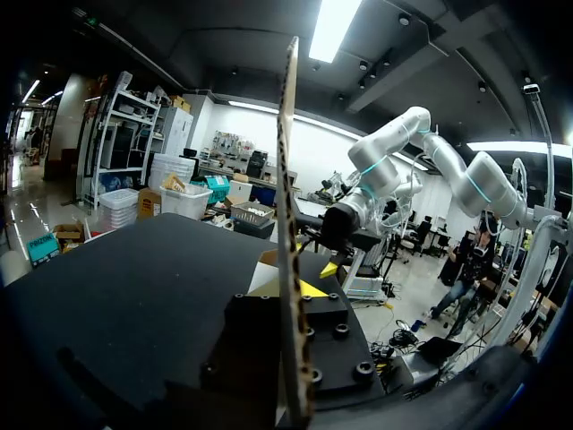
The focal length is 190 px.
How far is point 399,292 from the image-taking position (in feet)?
6.943

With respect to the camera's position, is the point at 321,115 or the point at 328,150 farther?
the point at 328,150

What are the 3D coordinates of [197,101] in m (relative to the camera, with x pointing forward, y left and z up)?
(3.908, 2.349, 2.821)

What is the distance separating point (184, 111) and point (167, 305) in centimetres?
461.2

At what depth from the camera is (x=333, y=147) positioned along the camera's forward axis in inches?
194.08

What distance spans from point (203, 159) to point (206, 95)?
1.735 meters

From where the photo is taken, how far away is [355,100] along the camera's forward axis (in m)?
3.394

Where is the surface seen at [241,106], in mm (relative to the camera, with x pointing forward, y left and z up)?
(4593, 1302, 2907)

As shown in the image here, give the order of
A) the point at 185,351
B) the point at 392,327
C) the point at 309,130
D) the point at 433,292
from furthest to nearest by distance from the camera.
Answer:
the point at 309,130, the point at 433,292, the point at 392,327, the point at 185,351

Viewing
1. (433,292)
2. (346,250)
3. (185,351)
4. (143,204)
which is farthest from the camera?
(433,292)

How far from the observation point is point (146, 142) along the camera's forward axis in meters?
2.691

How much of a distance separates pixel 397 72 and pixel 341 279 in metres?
2.859

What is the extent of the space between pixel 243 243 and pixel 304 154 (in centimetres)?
459.6

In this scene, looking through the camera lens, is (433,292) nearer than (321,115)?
Yes

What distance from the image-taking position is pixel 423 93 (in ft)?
7.747

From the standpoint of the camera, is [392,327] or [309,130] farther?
[309,130]

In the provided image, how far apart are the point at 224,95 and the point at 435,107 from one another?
5.016 m

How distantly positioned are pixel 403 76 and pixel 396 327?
319.3cm

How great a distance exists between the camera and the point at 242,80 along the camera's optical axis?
3920mm

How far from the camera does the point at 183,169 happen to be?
5.376 ft

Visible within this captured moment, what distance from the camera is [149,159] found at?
2931 millimetres

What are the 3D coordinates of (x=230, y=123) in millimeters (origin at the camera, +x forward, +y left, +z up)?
(4654, 1583, 2404)

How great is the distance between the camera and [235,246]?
56.8 cm
